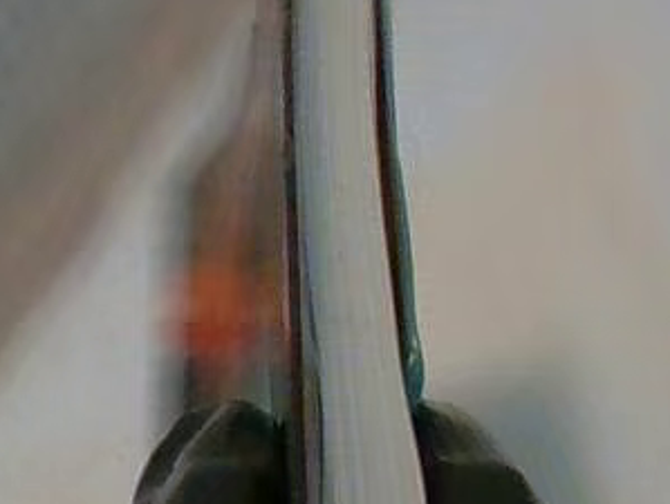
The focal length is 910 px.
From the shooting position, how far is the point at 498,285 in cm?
41.4

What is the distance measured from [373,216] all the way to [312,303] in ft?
0.036

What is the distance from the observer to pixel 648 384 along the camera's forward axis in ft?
1.105

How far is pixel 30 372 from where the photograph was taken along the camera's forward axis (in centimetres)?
50.6

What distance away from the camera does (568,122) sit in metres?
0.510

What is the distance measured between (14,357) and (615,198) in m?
0.344

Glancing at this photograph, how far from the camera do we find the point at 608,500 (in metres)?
0.299

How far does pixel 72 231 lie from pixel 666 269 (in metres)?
0.404

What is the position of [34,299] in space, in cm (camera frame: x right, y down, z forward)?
(-19.6, 3.1, 57.9)

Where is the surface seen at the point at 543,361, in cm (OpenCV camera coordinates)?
(8.1, 4.4, 36.4)

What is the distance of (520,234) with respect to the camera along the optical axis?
1.443 feet

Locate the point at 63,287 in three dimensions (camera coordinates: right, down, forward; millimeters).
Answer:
(-176, 23, 578)

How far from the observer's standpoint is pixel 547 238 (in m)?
0.430

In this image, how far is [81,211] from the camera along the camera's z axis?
64.8 centimetres

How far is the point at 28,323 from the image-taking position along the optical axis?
21.98 inches
